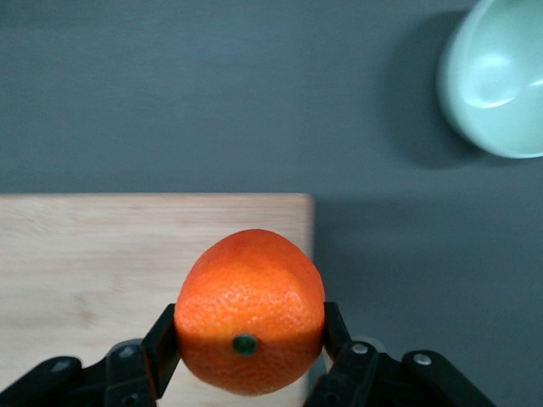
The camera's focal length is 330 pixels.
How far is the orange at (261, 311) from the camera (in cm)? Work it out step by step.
True size ≈ 6.1 cm
Endpoints: (175, 309), (323, 314)
Apparent size = √((323 - 175)² + (314 - 309)²) = 148 px
Distance = focal length · true size / apparent size = 330 · 6.1 / 148 = 13.6 cm
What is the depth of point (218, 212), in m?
0.294
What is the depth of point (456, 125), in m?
0.277
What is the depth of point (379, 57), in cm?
28.3
